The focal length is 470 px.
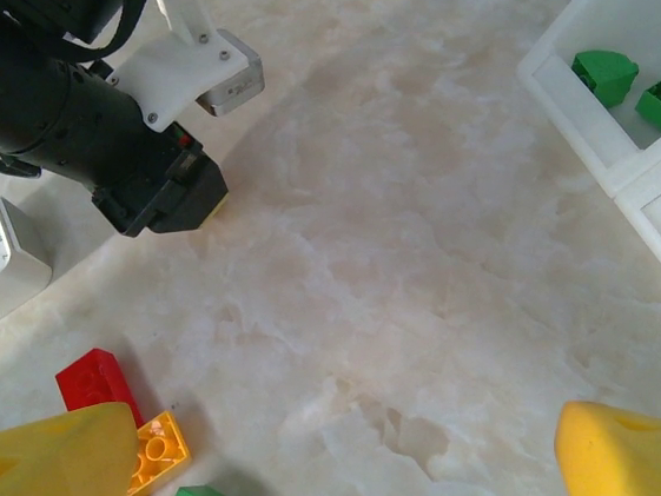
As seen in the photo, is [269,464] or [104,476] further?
[269,464]

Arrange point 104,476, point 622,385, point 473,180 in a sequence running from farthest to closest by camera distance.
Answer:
1. point 473,180
2. point 622,385
3. point 104,476

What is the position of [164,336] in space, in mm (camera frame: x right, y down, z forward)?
(-117, 62, 329)

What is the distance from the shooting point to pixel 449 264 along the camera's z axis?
309 mm

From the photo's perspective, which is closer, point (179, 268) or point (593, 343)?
point (593, 343)

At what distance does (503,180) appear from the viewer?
32.7cm

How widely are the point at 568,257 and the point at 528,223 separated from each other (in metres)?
0.034

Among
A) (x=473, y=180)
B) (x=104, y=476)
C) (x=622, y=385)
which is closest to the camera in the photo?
(x=104, y=476)

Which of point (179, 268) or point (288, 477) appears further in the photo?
point (179, 268)

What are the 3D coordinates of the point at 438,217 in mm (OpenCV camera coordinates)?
(77, -22, 325)

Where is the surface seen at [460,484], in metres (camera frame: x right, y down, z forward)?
(0.072, 0.132, 0.253)

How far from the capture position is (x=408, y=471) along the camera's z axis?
0.261m

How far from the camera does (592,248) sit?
0.964ft

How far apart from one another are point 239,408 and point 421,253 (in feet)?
0.513

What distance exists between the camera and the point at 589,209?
306 mm

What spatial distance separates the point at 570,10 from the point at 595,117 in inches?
2.92

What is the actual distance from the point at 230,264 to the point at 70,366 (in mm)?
123

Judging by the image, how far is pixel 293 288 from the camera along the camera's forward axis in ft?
1.064

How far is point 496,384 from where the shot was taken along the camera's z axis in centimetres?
27.1

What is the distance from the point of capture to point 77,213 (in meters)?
0.394

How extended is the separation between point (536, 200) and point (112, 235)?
32.5 centimetres

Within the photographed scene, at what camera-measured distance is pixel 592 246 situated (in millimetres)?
294

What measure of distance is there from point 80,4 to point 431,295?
9.45 inches
